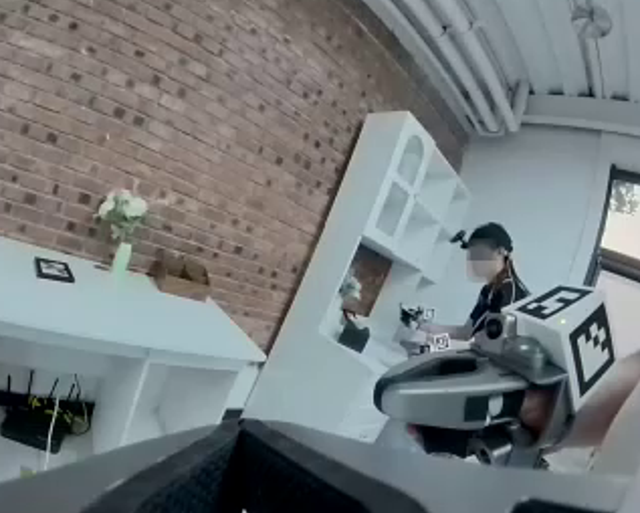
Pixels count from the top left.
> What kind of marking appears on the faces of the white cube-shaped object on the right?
Black square fiducial-style markers
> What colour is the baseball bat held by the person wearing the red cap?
The cap is black, and no bat is visible.
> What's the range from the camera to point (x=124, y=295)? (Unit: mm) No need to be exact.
819
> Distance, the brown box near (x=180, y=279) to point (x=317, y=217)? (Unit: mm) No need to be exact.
867
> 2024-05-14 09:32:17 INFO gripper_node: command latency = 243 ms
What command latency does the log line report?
243 ms
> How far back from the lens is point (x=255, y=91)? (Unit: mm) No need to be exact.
1246
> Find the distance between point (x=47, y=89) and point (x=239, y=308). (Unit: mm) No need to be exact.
1274
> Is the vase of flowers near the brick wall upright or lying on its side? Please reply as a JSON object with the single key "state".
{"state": "upright"}
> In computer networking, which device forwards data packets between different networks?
A router
